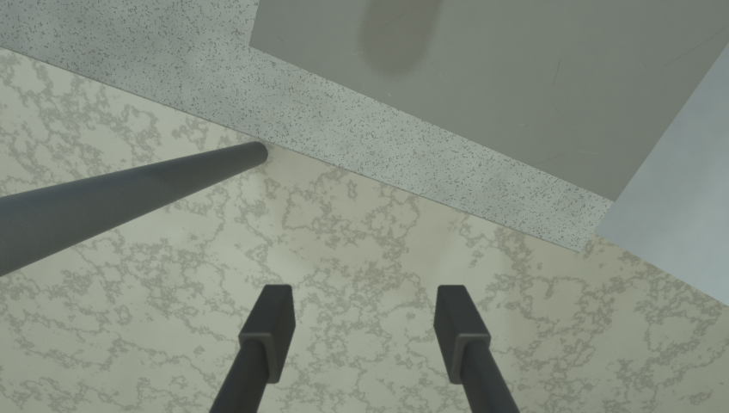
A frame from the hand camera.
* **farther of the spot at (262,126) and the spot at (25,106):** the spot at (25,106)
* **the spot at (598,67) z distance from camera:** 245 mm
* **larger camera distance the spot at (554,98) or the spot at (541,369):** the spot at (541,369)
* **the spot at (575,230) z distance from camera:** 290 mm
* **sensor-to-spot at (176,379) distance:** 1486 mm
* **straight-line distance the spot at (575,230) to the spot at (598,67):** 150 mm
